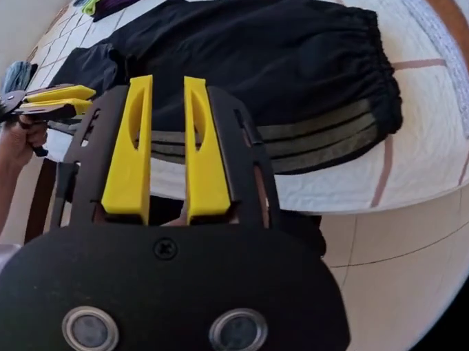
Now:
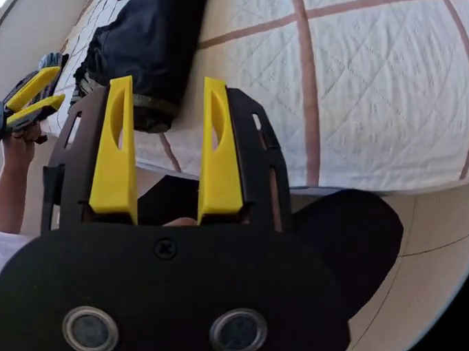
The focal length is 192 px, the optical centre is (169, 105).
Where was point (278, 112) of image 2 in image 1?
hidden
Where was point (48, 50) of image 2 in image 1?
[17, 57]
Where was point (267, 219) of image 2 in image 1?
on the gripper
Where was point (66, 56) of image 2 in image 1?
[35, 66]
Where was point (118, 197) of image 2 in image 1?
moved
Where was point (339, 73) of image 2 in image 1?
hidden
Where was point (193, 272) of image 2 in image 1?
on the gripper
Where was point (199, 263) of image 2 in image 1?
on the gripper
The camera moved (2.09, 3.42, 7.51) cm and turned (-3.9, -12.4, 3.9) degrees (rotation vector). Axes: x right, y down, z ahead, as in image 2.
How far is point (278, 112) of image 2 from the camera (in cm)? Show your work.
In image 1: hidden, so can't triangulate
Estimated depth ≈ 17.8 cm
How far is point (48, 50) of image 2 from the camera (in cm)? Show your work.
In image 1: (17, 57)
Lens distortion: too large to triangulate
Estimated depth ≈ 127.0 cm
